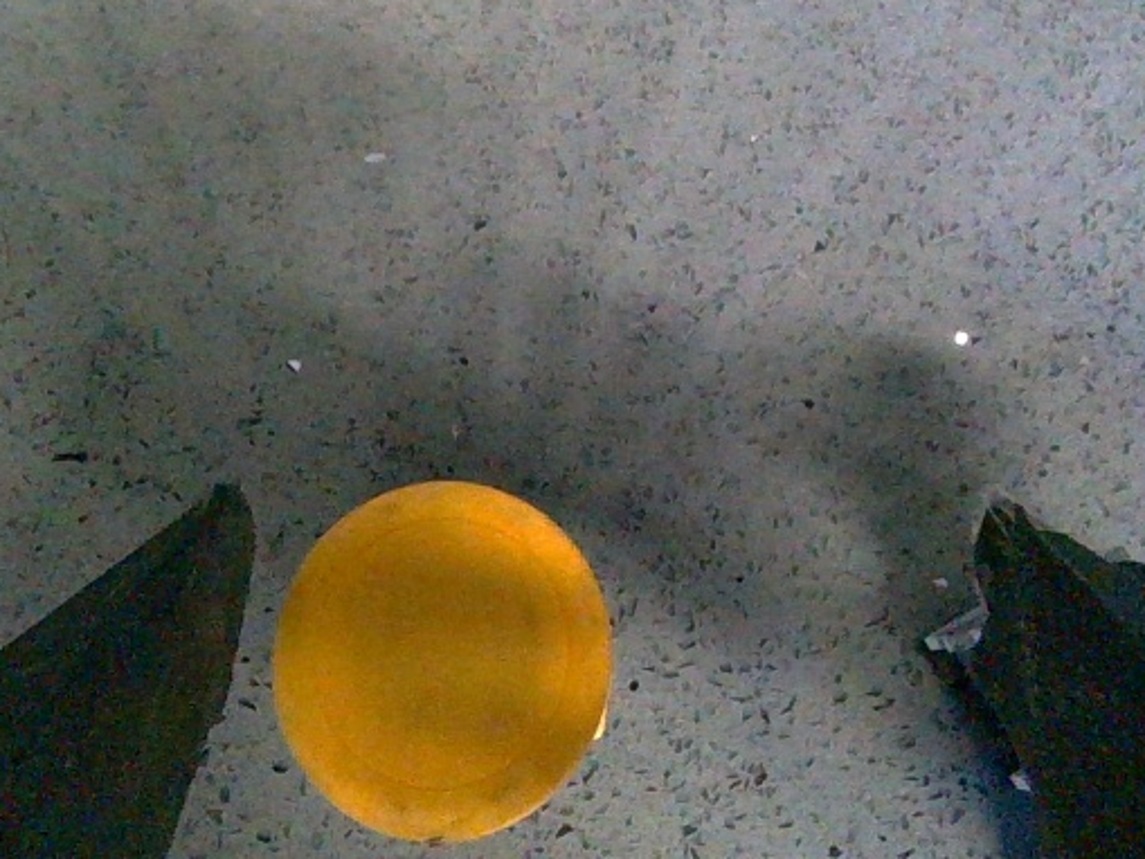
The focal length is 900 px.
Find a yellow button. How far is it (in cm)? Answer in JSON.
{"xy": [444, 664], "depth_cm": 9.3}
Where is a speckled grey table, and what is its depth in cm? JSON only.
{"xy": [709, 118], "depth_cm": 22.5}
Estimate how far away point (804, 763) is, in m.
0.161
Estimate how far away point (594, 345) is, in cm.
19.5
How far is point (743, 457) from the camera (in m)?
0.185
